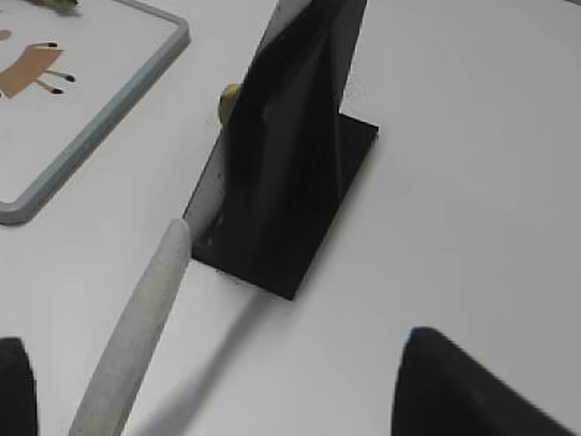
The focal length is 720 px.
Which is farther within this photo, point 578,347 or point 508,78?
point 508,78

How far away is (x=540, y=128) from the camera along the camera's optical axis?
0.52 meters

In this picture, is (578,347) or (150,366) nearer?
(150,366)

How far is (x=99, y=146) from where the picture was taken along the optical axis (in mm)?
453

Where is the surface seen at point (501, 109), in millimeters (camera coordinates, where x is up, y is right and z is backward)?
(76, 148, -529)

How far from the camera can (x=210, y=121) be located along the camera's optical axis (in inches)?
18.93

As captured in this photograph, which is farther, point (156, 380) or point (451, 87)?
point (451, 87)

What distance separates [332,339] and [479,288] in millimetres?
95

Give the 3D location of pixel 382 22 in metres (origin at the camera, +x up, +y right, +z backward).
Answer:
(0.154, 0.071, -0.583)

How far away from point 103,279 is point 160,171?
0.292ft

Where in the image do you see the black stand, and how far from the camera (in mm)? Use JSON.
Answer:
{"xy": [301, 165], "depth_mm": 423}

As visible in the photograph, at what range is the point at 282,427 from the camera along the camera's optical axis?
34.6cm

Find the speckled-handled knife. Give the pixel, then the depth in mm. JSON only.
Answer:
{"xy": [140, 341], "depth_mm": 292}

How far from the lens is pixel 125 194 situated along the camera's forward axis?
42.9 centimetres

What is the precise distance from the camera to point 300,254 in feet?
1.35

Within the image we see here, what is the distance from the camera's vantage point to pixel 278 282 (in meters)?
0.40

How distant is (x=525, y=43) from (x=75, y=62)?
34.6 cm

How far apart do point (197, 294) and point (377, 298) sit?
0.328 feet

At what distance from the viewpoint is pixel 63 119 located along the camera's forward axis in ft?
1.48
